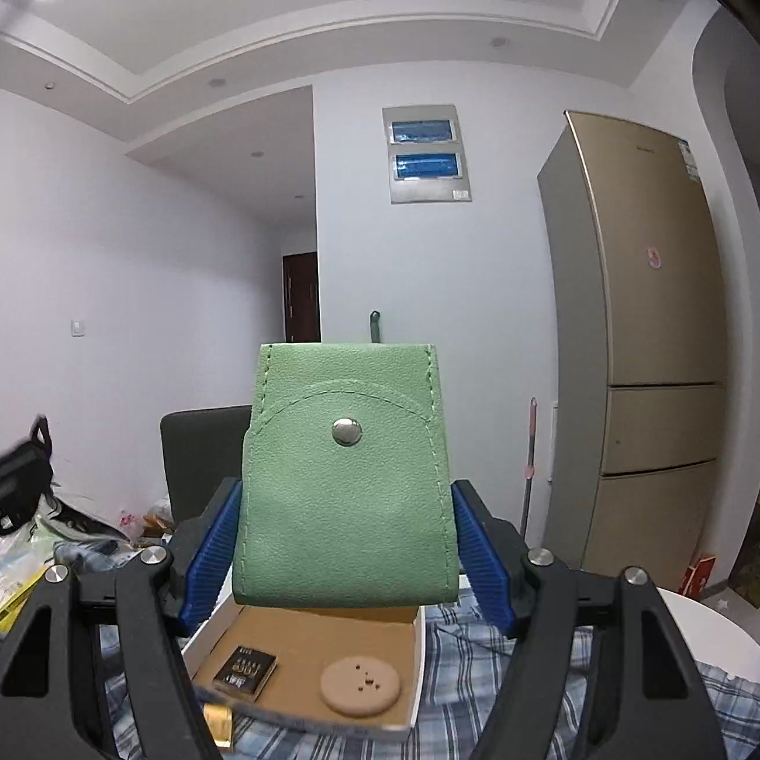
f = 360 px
The real-world width of the green pouch is close to 6.7 cm.
Comparing the plaid cloth at (466, 653) with the green pouch, the object at greater depth is the plaid cloth.
